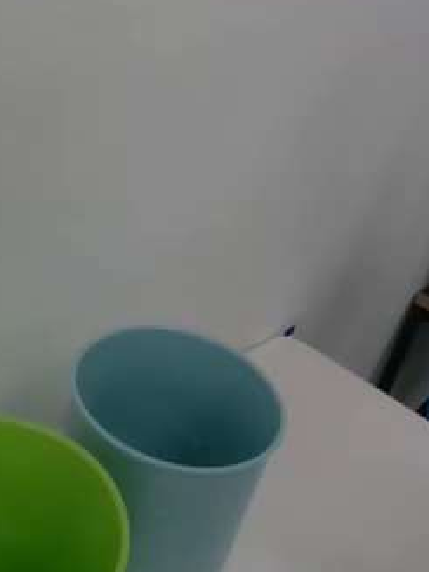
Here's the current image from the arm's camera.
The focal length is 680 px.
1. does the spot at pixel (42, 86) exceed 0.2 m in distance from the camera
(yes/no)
yes
